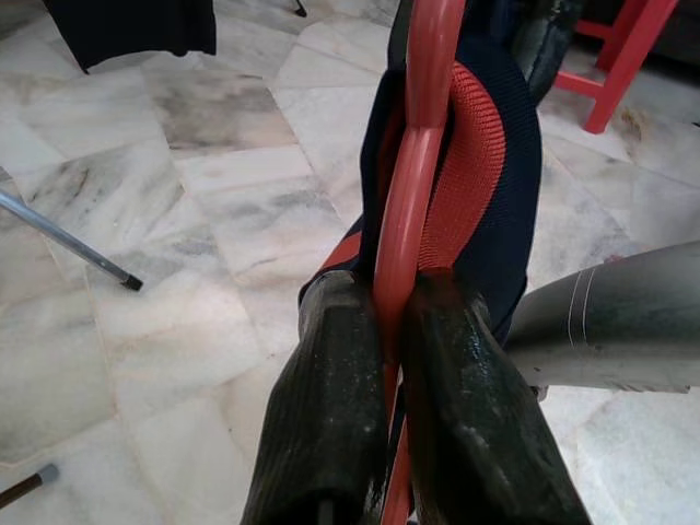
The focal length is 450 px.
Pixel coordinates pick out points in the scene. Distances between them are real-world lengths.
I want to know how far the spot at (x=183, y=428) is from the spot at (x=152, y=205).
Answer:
51.3 cm
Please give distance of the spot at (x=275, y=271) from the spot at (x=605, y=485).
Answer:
73.6 cm
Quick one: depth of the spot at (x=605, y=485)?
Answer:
77.0 cm
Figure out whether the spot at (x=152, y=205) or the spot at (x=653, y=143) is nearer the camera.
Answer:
the spot at (x=152, y=205)
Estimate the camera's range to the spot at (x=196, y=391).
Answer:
80.7 cm
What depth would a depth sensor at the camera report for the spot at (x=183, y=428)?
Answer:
77.3 cm
